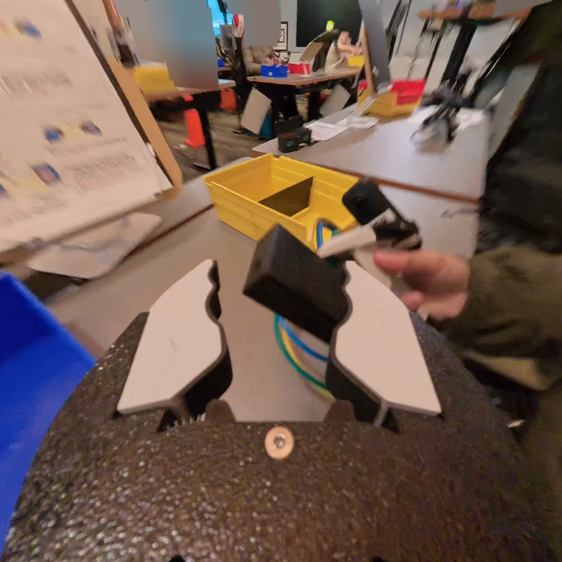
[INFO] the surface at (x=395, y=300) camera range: 9cm
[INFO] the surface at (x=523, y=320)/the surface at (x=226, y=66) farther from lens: the surface at (x=226, y=66)
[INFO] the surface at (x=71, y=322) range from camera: 37cm
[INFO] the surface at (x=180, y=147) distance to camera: 318cm
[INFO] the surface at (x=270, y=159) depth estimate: 61cm
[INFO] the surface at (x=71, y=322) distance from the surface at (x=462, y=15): 307cm
